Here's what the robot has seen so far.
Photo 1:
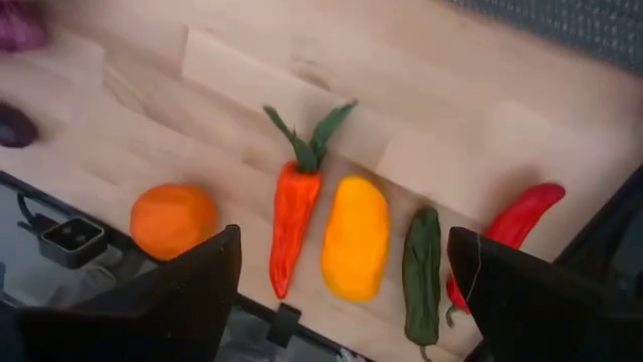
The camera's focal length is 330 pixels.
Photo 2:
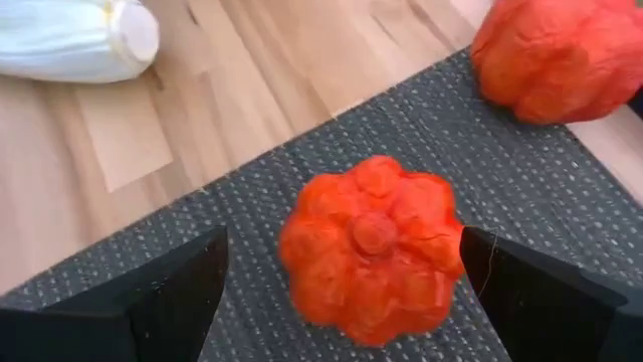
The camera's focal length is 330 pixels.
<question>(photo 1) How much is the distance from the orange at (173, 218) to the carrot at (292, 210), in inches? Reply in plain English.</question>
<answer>I get 4.0 inches.</answer>
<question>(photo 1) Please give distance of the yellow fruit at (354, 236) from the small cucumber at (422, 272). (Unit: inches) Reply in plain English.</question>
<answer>2.9 inches or so.</answer>
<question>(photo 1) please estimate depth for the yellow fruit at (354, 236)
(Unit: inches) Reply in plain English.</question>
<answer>Depth: 9.8 inches.</answer>
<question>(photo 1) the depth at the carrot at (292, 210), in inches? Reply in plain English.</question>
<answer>Maybe 10.6 inches.</answer>
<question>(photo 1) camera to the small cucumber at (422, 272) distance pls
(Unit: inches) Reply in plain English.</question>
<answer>Roughly 10.8 inches from the viewpoint.</answer>
